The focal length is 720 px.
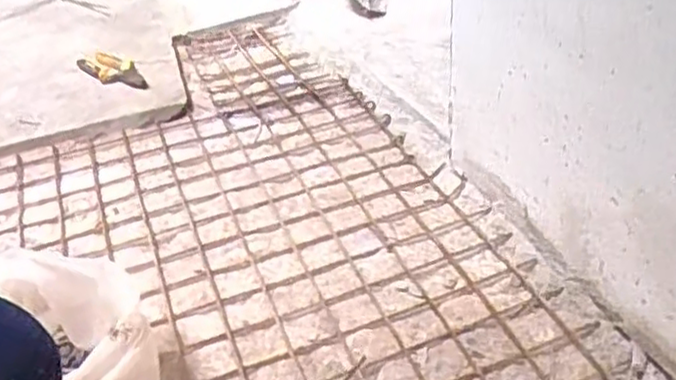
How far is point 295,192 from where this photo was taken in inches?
40.30

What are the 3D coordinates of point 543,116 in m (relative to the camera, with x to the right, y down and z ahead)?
(0.219, -0.078, 0.762)

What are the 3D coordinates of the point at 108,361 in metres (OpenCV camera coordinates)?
(-0.201, 0.150, 0.627)

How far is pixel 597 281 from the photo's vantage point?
74.9 centimetres

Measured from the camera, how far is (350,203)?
3.256 feet

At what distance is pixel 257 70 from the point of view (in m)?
1.40

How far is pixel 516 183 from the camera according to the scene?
853mm

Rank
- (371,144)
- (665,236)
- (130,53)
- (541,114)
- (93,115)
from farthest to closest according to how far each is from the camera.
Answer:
(130,53), (93,115), (371,144), (541,114), (665,236)

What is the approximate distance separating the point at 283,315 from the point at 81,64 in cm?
81.2

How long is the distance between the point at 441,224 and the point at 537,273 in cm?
15.1

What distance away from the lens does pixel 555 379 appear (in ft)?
2.34

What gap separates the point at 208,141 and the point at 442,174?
0.39m

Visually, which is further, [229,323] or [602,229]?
[229,323]

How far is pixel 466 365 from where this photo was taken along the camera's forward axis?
729 millimetres

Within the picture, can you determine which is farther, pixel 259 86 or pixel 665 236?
pixel 259 86

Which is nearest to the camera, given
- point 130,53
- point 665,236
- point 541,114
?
point 665,236

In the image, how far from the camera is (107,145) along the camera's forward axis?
118.0cm

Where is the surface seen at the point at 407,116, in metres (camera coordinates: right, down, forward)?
(0.111, -0.118, 1.147)

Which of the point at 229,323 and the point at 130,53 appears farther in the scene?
the point at 130,53

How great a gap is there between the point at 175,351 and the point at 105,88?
67.8 centimetres

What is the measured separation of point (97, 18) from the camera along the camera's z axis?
1637mm

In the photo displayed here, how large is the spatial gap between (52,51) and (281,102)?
558 mm

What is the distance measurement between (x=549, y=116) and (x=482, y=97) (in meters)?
0.13
